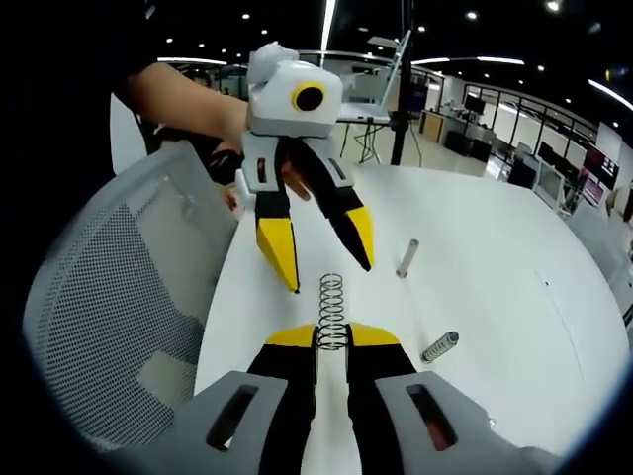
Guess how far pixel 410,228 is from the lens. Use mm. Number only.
354

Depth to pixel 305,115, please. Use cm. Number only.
14.5

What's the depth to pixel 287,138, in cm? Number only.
16.6

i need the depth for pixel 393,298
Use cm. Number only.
24.0

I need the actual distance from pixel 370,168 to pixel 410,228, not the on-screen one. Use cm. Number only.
27.3

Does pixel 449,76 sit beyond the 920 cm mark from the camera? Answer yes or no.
No

